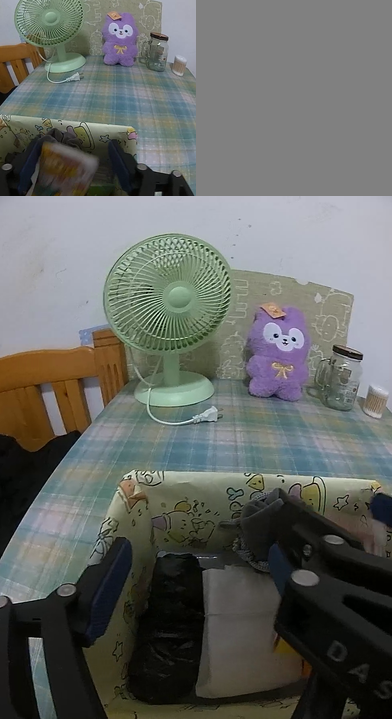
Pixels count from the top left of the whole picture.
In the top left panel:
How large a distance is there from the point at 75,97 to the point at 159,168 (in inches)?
10.50

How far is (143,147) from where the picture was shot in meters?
0.23

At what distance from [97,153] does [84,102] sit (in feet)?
0.57

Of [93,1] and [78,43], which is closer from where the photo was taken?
[93,1]

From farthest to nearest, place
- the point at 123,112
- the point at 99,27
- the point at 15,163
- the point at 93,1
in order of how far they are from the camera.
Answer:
the point at 99,27
the point at 93,1
the point at 123,112
the point at 15,163

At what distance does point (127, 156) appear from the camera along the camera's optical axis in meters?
0.09

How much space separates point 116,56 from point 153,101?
222 mm

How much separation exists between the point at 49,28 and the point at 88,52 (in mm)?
273

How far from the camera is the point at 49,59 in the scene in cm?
51.8

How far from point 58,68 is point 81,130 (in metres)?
0.37

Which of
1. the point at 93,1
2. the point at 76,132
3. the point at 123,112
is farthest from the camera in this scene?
the point at 93,1

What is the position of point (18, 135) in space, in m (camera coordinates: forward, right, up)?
(0.173, -0.126, -0.060)

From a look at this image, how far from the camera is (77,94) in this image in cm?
35.1

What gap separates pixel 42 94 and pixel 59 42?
0.587 feet

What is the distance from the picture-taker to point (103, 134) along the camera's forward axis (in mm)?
146

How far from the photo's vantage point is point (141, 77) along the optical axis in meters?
0.42

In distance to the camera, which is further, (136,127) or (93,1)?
(93,1)

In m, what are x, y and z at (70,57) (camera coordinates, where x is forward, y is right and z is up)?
(0.521, -0.113, 0.176)

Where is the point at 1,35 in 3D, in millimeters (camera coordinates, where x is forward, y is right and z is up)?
(513, -523, 378)

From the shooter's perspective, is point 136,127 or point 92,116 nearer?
point 136,127

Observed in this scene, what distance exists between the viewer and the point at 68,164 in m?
0.09

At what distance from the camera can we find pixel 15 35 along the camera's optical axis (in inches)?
20.43

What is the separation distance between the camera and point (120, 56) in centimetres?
45.7
